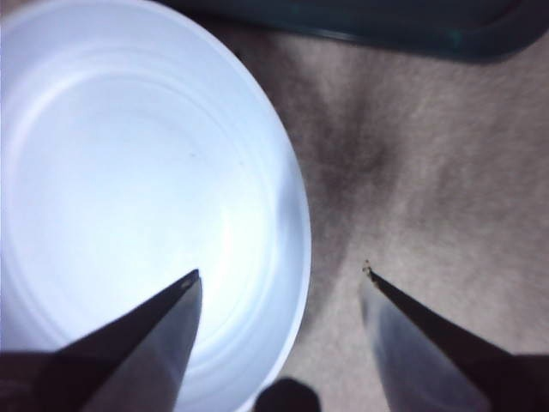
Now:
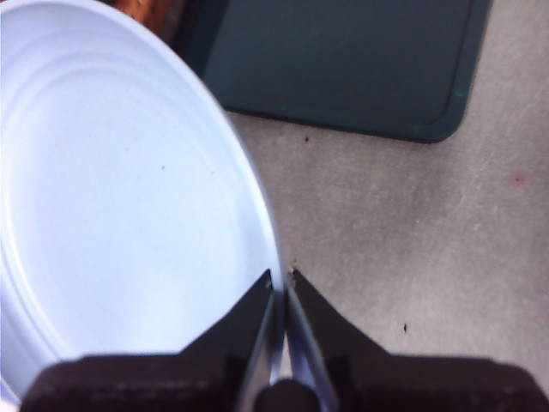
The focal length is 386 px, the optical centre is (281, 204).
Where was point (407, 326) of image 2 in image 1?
hidden
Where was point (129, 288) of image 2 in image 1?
out of view
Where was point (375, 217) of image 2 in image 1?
[363, 214]
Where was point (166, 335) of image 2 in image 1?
out of view
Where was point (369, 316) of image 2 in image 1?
[349, 378]
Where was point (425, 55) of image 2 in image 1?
out of view
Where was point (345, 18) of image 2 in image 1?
out of view
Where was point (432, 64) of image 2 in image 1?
out of view
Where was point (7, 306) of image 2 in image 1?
out of view
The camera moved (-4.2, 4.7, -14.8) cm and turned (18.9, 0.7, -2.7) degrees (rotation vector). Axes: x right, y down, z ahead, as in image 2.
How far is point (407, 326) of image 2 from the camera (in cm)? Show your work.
In image 1: hidden, so can't triangulate
Depth ≈ 27.8 cm
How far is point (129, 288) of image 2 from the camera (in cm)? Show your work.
In image 1: out of view, so can't triangulate
Depth ≈ 17.7 cm
